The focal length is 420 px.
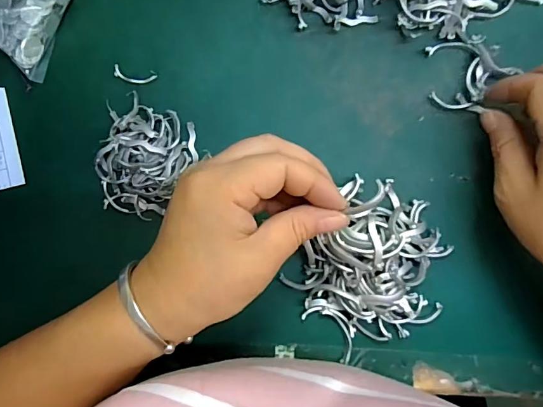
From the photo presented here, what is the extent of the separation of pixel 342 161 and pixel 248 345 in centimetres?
14.1

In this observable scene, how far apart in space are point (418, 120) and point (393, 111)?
17mm

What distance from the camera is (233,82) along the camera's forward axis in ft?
0.988

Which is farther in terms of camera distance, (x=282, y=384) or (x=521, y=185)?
(x=521, y=185)

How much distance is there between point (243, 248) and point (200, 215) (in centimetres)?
2.6

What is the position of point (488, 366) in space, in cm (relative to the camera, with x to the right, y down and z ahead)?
(13.3, 10.2, 30.4)

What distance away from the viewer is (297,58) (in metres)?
0.304

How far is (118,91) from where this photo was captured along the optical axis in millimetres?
292

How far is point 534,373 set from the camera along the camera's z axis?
307mm

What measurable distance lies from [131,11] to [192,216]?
0.628 feet

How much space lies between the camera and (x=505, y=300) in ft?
1.015

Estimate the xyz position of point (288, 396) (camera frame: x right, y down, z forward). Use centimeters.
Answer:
(0.6, 9.1, 21.0)

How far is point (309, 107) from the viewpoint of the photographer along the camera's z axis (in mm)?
304

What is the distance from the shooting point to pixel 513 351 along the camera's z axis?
12.06 inches

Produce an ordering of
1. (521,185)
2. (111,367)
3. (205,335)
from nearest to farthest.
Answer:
(111,367), (521,185), (205,335)

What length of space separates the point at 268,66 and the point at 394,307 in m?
0.180

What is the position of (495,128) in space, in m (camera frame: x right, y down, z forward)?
(0.131, -0.046, 0.281)

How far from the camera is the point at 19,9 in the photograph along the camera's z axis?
0.890 ft

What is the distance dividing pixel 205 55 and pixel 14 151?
0.527 ft

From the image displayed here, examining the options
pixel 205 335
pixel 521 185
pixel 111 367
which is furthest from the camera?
pixel 205 335

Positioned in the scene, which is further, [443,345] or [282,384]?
[443,345]

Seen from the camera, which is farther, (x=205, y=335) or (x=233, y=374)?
(x=205, y=335)

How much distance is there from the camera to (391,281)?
0.282m
